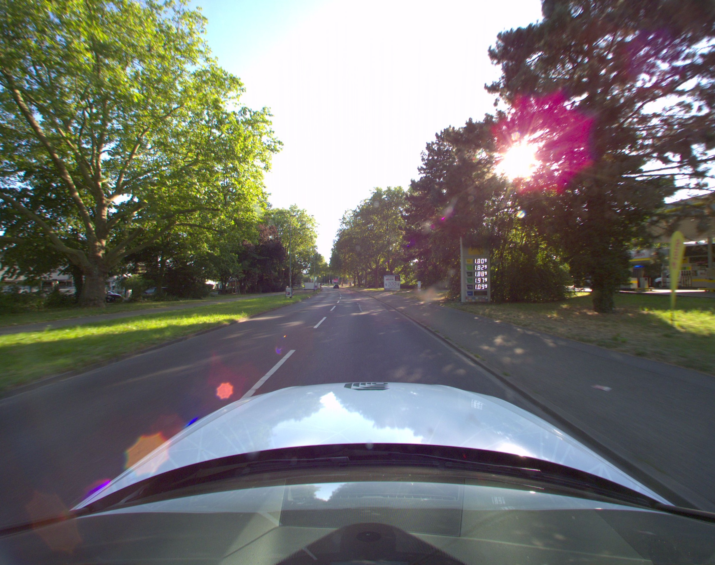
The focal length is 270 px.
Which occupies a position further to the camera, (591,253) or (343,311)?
(343,311)

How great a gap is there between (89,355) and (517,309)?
46.3 feet

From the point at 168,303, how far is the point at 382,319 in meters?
20.3

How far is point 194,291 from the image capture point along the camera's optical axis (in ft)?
96.1

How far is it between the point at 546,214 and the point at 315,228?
6015 cm

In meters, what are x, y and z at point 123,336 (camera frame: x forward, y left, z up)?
(7.58, 6.78, -1.56)

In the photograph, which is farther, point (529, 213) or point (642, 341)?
point (529, 213)

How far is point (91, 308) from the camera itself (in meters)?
16.5

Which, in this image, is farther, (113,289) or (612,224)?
(113,289)

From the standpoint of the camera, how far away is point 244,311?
14.8 meters

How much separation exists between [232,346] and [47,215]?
75.8 ft

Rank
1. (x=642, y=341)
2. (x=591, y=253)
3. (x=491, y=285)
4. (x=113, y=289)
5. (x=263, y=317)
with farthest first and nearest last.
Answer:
(x=113, y=289) → (x=491, y=285) → (x=263, y=317) → (x=591, y=253) → (x=642, y=341)

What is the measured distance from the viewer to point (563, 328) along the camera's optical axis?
7329 mm

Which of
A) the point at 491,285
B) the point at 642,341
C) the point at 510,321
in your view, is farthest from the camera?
the point at 491,285

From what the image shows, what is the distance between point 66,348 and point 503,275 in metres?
18.4

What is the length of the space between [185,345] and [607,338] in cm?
1023

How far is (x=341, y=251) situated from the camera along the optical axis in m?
66.1

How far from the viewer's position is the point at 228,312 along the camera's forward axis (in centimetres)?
1337

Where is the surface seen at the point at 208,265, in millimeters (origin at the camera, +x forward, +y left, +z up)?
(29148, 16794, 1685)

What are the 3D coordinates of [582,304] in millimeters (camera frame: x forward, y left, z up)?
(12845, -10545, -1103)

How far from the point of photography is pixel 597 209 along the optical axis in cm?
976

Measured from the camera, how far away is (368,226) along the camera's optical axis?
160 feet

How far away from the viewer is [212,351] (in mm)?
6283
